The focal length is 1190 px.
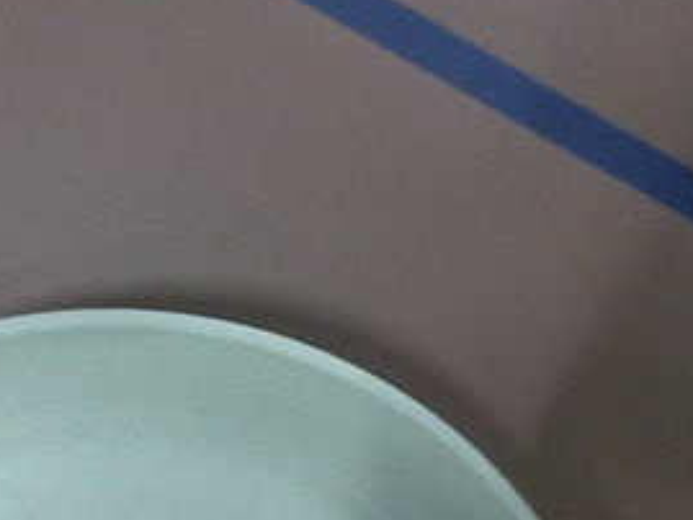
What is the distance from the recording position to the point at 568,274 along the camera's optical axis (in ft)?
0.827

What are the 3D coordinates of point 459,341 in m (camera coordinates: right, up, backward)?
(0.024, -0.017, -0.251)

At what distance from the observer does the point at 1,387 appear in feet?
0.768

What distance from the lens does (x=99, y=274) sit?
0.812 ft

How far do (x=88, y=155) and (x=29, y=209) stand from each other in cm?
1.6

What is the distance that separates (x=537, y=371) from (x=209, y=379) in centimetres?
6.9

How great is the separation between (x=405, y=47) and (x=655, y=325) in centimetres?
7.9

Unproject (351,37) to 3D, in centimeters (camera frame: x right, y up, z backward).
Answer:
(0.1, 4.6, -25.1)

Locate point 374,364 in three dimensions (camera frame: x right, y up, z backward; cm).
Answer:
(0.6, -2.2, -25.0)

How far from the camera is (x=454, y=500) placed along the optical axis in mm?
234

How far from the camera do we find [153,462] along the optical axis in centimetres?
24.4

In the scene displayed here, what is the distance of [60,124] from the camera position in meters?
0.248

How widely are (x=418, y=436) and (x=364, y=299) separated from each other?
0.035 meters

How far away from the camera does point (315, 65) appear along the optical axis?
9.85 inches

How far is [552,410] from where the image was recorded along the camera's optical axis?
252mm

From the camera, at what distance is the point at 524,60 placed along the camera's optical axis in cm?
25.2

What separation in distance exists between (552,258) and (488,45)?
0.047 metres

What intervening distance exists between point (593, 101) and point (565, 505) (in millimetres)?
87
